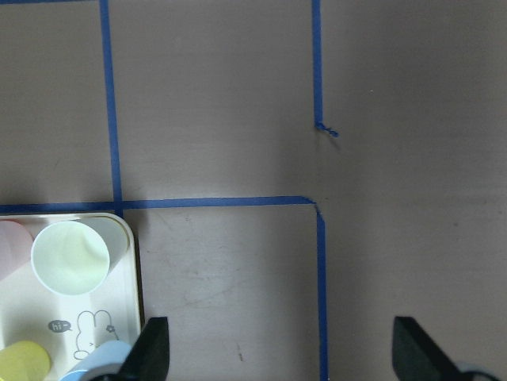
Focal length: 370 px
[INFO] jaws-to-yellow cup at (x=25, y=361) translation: 27.6 cm left, then 16.4 cm down, then 23.7 cm forward.
